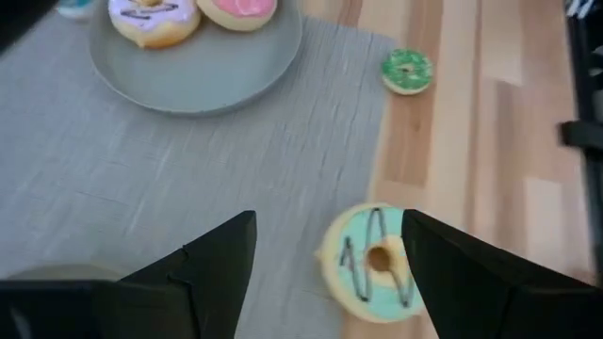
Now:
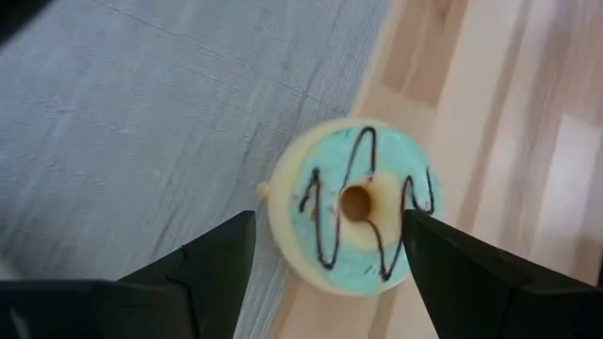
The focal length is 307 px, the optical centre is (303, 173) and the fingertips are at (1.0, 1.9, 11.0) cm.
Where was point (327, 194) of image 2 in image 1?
[357, 252]
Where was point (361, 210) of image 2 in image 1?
[383, 264]
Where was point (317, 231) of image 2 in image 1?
[353, 277]
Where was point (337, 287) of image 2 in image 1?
[374, 314]
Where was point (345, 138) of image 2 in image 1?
[362, 216]
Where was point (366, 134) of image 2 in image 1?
[375, 212]
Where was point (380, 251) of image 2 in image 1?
[398, 288]
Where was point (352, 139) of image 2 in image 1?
[367, 217]
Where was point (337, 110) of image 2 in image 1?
[357, 199]
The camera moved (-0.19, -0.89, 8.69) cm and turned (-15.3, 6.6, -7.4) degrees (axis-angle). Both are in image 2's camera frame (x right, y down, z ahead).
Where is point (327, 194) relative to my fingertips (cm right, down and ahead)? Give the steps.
Same point in image 1: (357, 252)
Lens distortion: small
With the camera's turn undone = (357, 252) rotated by (15.3, -6.6, 7.4) degrees = (315, 172)
Shift in y = 172 - 194 = -22 px
Pixels from centre = 172 - 173 = -1 px
Depth = (focal length · move down - pixels from centre · move ahead) / shift = (307 · (-0.89) - (-1) · 8.69) / (-22) = (-273.23 - (-8.69)) / (-22) = -264.54 / (-22) = 12.0 cm
Right of the camera = (x - centre x) · depth / focal length = (327 - 303) · 12.0 / 307 = 0.9 cm
Down from the camera = (y - centre y) · depth / focal length = (194 - 173) · 12.0 / 307 = 0.8 cm
Offset = (right, down, depth) - fingertips = (0.9, 0.8, 12.0) - (1.0, 1.9, 11.0) = (-0.1, -1.1, 1.0) cm
Between the fingers? maybe
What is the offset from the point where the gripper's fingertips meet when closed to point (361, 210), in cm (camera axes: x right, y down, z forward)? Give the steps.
Same point in image 1: (383, 264)
Lens distortion: small, but the shift is too small to rely on once the turn is undone
Estimated depth ≈ 13.6 cm
Right of the camera = (x - centre x) · depth / focal length = (361 - 303) · 13.6 / 307 = 2.6 cm
Down from the camera = (y - centre y) · depth / focal length = (210 - 173) · 13.6 / 307 = 1.6 cm
Offset = (right, down, depth) - fingertips = (2.6, 1.6, 13.6) - (1.0, 1.9, 11.0) = (1.6, -0.3, 2.6) cm
Between the fingers? no
